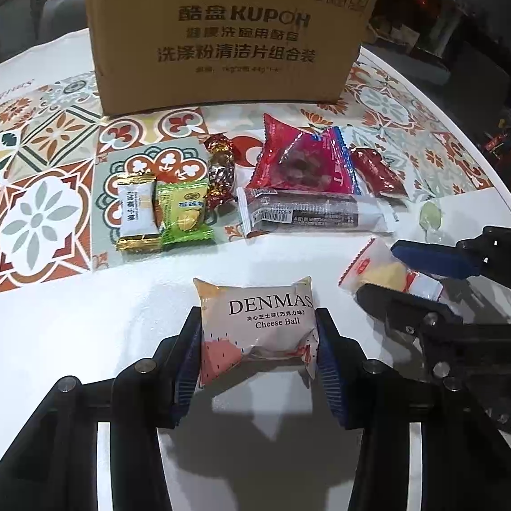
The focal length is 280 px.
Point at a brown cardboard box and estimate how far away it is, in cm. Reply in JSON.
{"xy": [188, 23], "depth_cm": 14.5}
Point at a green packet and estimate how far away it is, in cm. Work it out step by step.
Pixel: (181, 201)
Edges: (161, 214), (204, 209)
Size in pixels = √((204 - 161)² + (214 - 209)²) = 43 px
Physical size ≈ 2.4 cm
Depth = focal length × physical size / size in pixels = 280 × 2.4 / 43 = 15.6 cm
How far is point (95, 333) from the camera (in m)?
0.117
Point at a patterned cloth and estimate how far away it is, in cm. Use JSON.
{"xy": [26, 222], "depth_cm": 13.8}
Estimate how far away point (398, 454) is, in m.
0.045
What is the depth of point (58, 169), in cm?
16.3
